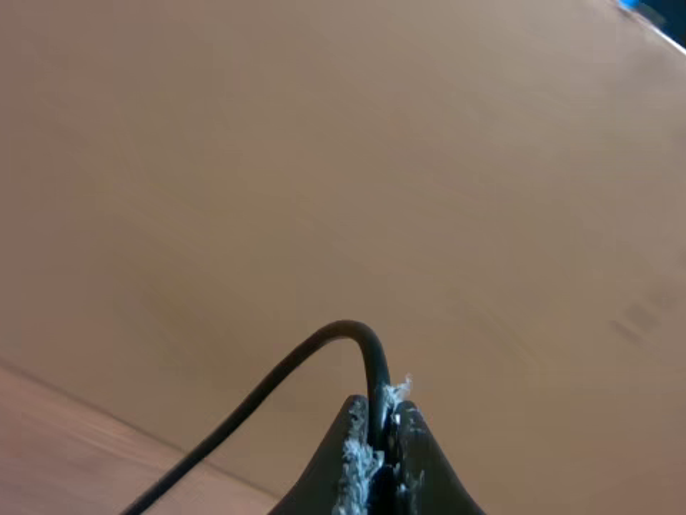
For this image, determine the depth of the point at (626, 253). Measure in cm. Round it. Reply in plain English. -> Maybe 44 centimeters.
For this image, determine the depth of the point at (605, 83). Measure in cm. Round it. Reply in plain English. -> Maybe 37 centimeters.
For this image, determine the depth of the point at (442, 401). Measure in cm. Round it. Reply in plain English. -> Maybe 57 centimeters.
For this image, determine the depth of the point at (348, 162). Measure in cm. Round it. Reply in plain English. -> Maybe 46 centimeters.
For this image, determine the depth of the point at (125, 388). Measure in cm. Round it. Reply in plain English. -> Maybe 68 centimeters.
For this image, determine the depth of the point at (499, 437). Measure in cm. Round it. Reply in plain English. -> Maybe 58 centimeters.
